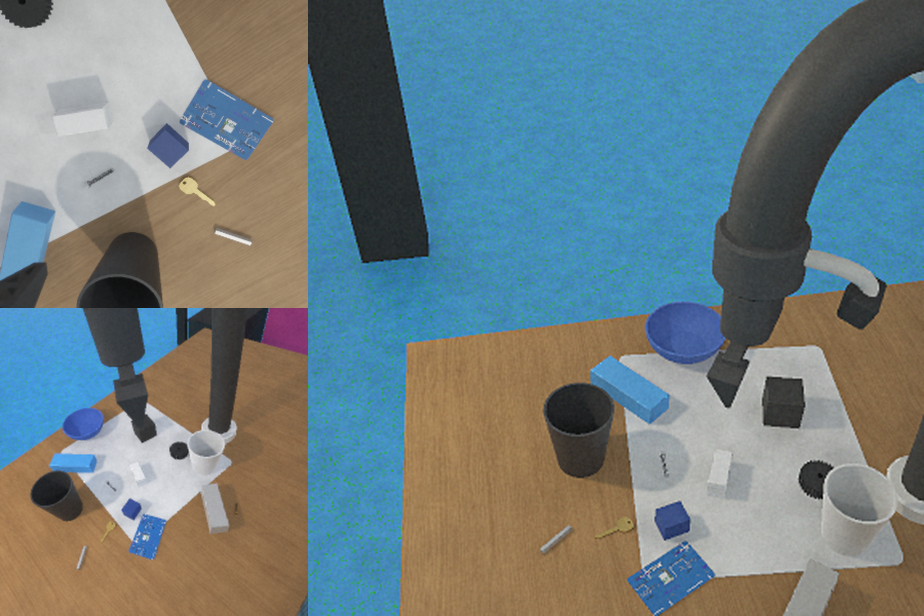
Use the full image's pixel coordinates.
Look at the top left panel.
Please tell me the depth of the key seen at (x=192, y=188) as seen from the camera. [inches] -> 17.5 in
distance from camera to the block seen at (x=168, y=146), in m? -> 0.403 m
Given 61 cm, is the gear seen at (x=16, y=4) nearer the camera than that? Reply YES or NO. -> YES
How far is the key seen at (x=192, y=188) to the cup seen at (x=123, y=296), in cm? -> 14.7 cm
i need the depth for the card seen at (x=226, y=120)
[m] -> 0.414 m
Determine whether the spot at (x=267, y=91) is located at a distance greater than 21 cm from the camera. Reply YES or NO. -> YES
